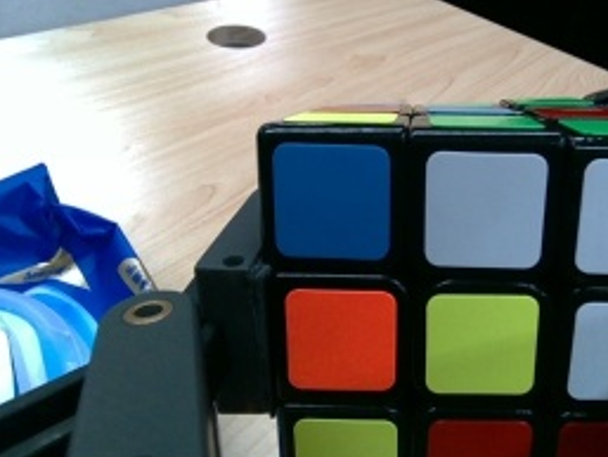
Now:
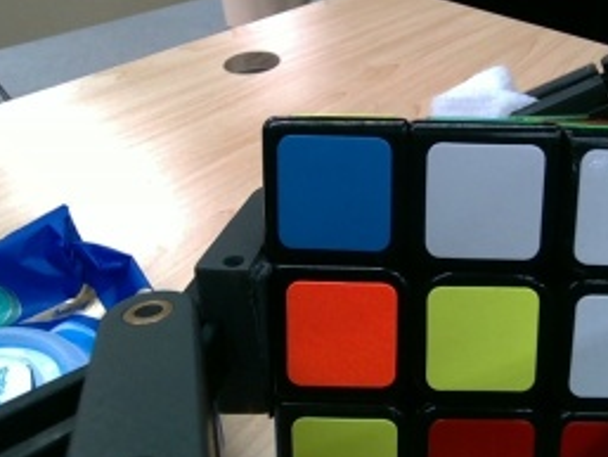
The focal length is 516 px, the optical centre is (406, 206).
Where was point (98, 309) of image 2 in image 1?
[75, 275]
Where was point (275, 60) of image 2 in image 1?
[260, 37]
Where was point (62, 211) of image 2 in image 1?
[41, 170]
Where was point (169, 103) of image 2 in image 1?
[148, 68]
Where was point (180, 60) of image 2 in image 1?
[161, 25]
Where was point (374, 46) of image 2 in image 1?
[362, 35]
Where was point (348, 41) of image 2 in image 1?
[336, 27]
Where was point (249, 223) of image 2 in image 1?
on the gripper
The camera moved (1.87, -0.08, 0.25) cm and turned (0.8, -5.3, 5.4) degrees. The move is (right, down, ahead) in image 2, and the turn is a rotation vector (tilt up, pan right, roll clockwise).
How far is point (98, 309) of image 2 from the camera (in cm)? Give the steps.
Same point in image 1: (75, 275)
Lens distortion: small
With the camera's turn undone = (75, 275) rotated by (-0.8, 5.3, -5.4) degrees = (146, 306)
Disparity in x = 146 - 98 = 48 px
Pixels from centre = 146 - 406 = -260 px
Depth = (focal length × move right - pixels from centre × move ahead) / disparity = (516 × 1.87 - (-260) × 0.25) / 48 = (964.92 - (-65)) / 48 = 1029.92 / 48 = 21.5 cm
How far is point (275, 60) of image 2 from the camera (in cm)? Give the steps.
Same point in image 1: (260, 37)
Lens distortion: small
With the camera's turn undone = (260, 37) rotated by (-0.8, 5.3, -5.4) degrees = (296, 61)
Disparity in x = 296 - 275 = 21 px
Pixels from centre = 296 - 406 = -110 px
Depth = (focal length × move right - pixels from centre × move ahead) / disparity = (516 × 1.87 - (-110) × 0.25) / 21 = (964.92 - (-27.5)) / 21 = 992.42 / 21 = 47.3 cm
